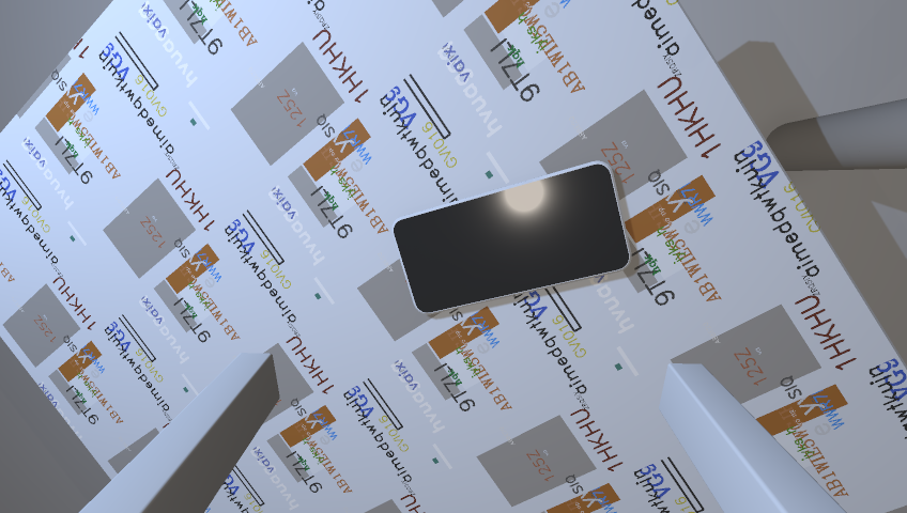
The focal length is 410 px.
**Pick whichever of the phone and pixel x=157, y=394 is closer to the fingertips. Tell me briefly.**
Closer one's the phone.

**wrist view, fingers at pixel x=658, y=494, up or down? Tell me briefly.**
Down from the camera's view.

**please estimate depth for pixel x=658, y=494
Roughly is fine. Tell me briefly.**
Roughly 29 cm from the viewpoint.

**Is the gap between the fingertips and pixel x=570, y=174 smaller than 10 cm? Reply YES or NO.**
NO

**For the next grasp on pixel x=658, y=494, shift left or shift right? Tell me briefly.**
Right!

